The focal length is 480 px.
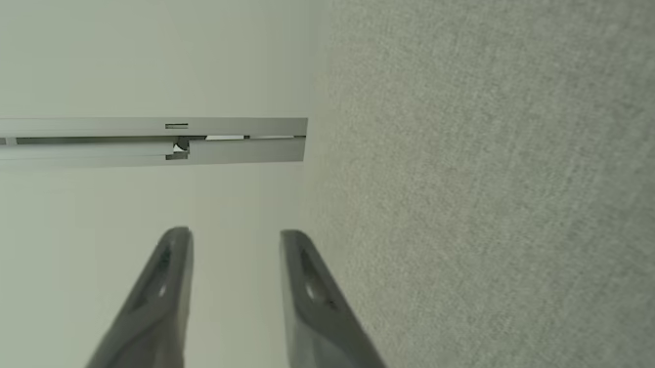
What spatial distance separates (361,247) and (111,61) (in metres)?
0.514

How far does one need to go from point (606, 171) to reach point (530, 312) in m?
0.054

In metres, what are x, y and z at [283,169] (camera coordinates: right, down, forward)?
(-0.071, -0.024, 0.791)

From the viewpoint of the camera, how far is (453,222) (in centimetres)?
21.3

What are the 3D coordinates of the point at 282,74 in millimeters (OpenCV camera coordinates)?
(-67, -162, 727)

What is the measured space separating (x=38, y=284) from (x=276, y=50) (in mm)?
544

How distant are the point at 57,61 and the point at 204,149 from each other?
0.247 meters

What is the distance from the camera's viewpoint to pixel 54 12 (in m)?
0.589

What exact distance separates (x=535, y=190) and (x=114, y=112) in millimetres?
639

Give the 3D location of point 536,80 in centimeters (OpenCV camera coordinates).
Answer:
(6.4, -3.3, 17.1)

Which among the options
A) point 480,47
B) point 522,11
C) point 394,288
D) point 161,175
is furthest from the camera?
point 161,175

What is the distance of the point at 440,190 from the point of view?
0.223 meters

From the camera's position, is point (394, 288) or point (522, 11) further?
point (394, 288)

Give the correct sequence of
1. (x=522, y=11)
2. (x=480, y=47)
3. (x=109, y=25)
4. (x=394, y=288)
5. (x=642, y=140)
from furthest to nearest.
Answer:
(x=109, y=25), (x=394, y=288), (x=480, y=47), (x=522, y=11), (x=642, y=140)

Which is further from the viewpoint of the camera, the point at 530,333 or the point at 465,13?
the point at 465,13

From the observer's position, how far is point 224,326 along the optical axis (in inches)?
35.83

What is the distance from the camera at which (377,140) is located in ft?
0.921

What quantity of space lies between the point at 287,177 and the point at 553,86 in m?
0.649

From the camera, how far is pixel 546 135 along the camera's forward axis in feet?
0.550

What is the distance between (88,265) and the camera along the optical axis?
0.747 meters

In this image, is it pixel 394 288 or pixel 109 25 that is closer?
pixel 394 288

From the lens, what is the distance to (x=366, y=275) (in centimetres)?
29.5

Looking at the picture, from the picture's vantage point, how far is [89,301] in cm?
77.8
